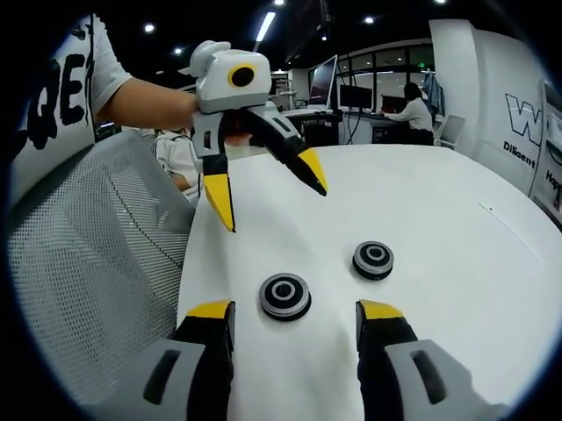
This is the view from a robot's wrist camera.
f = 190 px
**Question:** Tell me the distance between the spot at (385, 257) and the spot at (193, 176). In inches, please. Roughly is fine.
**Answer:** roughly 35 in

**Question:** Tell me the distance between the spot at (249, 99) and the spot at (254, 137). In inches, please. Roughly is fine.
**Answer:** roughly 2 in

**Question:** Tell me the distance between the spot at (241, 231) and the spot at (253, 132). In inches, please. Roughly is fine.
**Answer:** roughly 5 in

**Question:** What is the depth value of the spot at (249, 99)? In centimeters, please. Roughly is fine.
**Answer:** About 16 cm.

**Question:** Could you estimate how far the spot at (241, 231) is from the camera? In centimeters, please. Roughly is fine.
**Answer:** 24 cm or so.

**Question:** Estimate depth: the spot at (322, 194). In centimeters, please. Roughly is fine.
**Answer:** Somewhere near 18 cm.

